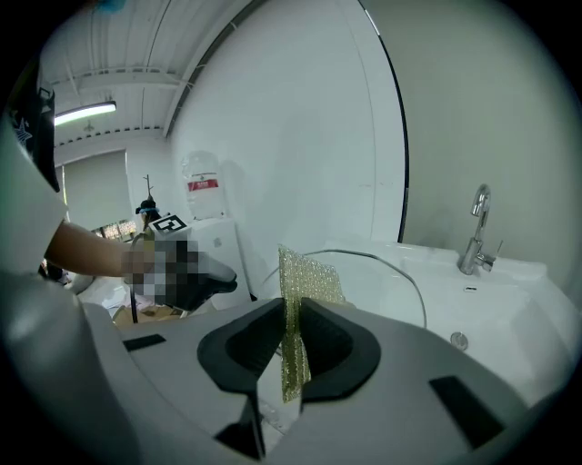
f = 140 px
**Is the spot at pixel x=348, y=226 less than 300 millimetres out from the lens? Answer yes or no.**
no

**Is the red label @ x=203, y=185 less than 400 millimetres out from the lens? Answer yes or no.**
no

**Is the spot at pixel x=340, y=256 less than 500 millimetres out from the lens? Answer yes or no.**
yes

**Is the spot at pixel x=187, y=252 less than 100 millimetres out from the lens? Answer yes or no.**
no

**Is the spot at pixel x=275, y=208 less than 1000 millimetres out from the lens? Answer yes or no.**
yes

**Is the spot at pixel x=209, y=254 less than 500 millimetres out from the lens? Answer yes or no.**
no

